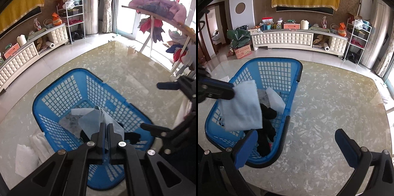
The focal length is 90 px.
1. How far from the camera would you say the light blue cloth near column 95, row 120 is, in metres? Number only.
0.13
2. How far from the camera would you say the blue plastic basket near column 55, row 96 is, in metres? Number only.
0.24
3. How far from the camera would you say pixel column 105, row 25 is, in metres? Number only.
1.46
